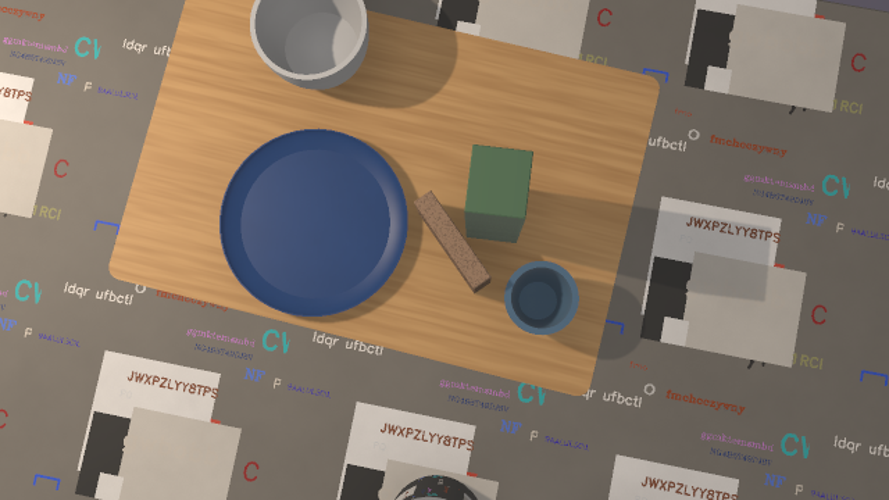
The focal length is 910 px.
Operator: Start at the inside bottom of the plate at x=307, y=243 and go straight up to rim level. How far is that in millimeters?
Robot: roughly 9 millimetres
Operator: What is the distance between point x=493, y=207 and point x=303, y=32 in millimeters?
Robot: roughly 258 millimetres
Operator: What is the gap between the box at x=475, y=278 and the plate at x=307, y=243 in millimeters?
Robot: roughly 8 millimetres
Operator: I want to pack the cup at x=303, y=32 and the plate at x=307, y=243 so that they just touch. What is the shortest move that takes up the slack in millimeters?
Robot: roughly 31 millimetres
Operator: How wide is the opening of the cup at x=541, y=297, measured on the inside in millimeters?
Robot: roughly 45 millimetres
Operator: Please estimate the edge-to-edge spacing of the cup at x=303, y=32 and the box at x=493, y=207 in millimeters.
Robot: roughly 120 millimetres
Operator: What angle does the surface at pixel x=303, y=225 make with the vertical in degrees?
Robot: roughly 90 degrees
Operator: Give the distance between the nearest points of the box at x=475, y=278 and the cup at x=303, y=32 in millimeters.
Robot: roughly 112 millimetres
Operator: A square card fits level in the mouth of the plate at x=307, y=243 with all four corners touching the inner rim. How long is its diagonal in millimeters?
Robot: roughly 148 millimetres
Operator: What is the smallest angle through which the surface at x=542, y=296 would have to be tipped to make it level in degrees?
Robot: roughly 0 degrees
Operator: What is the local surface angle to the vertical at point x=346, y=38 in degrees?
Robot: roughly 89 degrees
